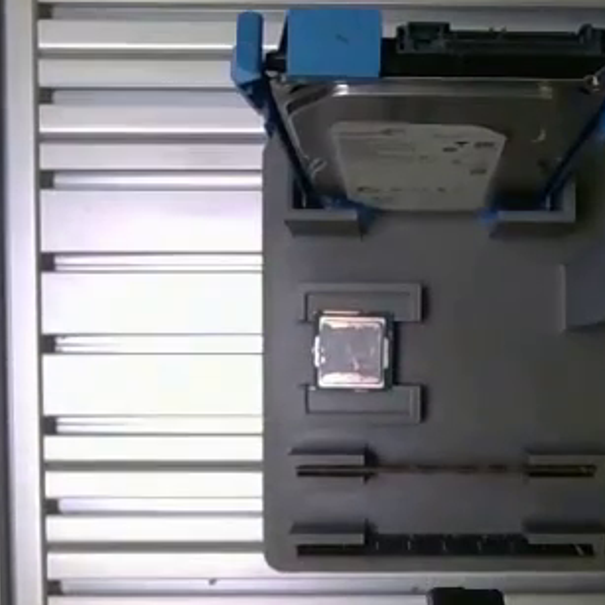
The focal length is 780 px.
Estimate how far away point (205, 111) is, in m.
0.37
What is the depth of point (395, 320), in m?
0.36
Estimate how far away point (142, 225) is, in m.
0.37
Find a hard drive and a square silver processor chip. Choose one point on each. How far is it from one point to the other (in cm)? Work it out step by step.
Hard drive: at (434, 117), depth: about 24.0 cm
Square silver processor chip: at (351, 341), depth: about 35.6 cm
Offset in the image plane: about 7.0 cm
Depth offset = 35.6 - 24.0 = 11.6 cm
Straight-line distance = sqrt(offset in the image plane^2 + depth offset^2) = sqrt(7.0^2 + 11.6^2) = 13.5 cm
